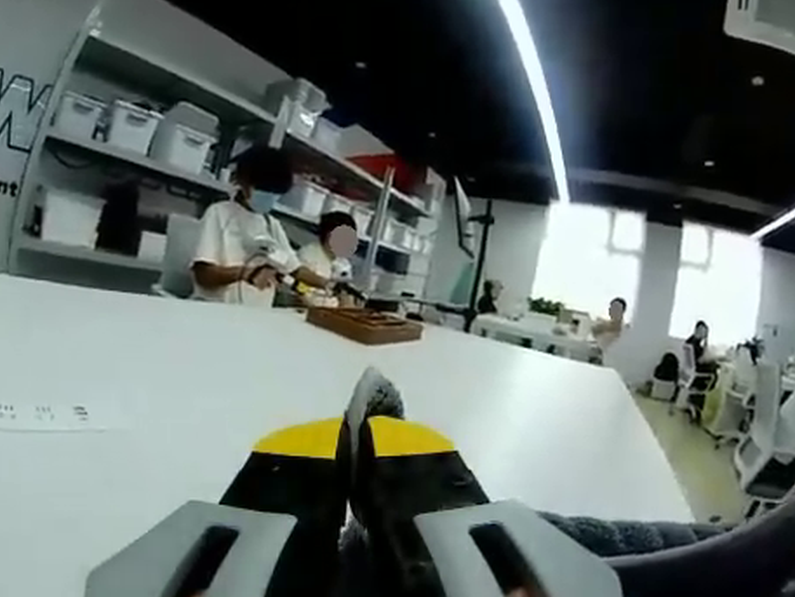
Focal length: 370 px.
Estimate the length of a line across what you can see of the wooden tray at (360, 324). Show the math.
Real size ~ 37.7 cm
Edge pixels: (308, 322), (421, 331)
Apparent size = sqrt((421 - 308)**2 + (331 - 322)**2) = 113 px
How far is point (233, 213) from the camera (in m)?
1.444
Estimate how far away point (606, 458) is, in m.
0.391
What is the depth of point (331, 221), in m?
2.279
